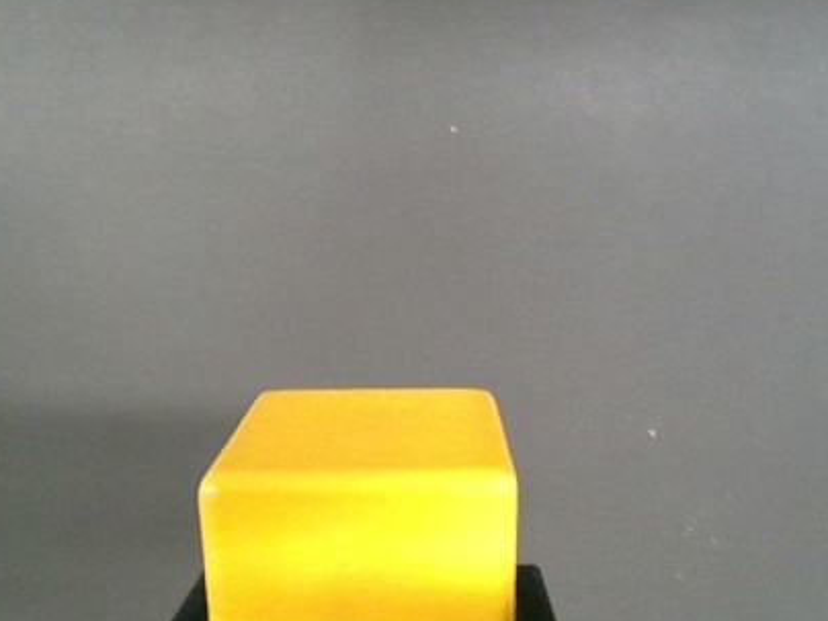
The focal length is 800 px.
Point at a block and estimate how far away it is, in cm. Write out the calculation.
Pixel: (357, 507)
Endpoints: (205, 567), (513, 567)
Apparent span = 513 - 205 = 308 px
Physical span ≈ 4.9 cm
Distance from the camera = focal length * physical span / apparent span = 800 * 4.9 / 308 = 12.7 cm
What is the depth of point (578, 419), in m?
0.53
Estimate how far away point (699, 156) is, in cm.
49.5
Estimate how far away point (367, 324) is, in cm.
52.8
